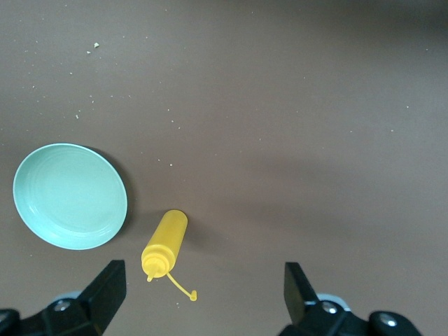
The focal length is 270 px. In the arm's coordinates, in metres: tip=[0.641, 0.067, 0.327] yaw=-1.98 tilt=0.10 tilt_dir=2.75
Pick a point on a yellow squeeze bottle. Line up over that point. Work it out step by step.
Yellow squeeze bottle: pixel (159, 255)
Where the gripper would land: (217, 163)
Offset right in the image ≈ -0.075 m
Offset up in the image ≈ -0.091 m
Image right, in the arm's axes = (cos(yaw), sin(yaw)) = (cos(-1.98), sin(-1.98)) = (-0.398, -0.917)
Image up, in the arm's axes = (-sin(yaw), cos(yaw)) = (0.917, -0.398)
Move = offset right × image right + offset up × image up = -0.075 × (-0.398, -0.917) + (-0.091) × (0.917, -0.398) = (-0.054, 0.105) m
New position = tip + move = (0.641, 0.067) + (-0.054, 0.105) = (0.587, 0.172) m
Distance to move = √((-0.054)² + 0.105²) = 0.118 m
Lined up already (within 0.02 m)? 0.118 ≥ 0.02, so no
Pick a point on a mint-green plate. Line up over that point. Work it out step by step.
Mint-green plate: pixel (71, 199)
Where the gripper would land: (217, 163)
Offset right in the image ≈ -0.269 m
Offset up in the image ≈ -0.061 m
Image right, in the arm's axes = (cos(yaw), sin(yaw)) = (cos(-1.98), sin(-1.98)) = (-0.398, -0.917)
Image up, in the arm's axes = (-sin(yaw), cos(yaw)) = (0.917, -0.398)
Move = offset right × image right + offset up × image up = -0.269 × (-0.398, -0.917) + (-0.061) × (0.917, -0.398) = (0.051, 0.271) m
New position = tip + move = (0.641, 0.067) + (0.051, 0.271) = (0.692, 0.338) m
Distance to move = √(0.051² + 0.271²) = 0.276 m
Lined up already (within 0.02 m)? 0.276 ≥ 0.02, so no
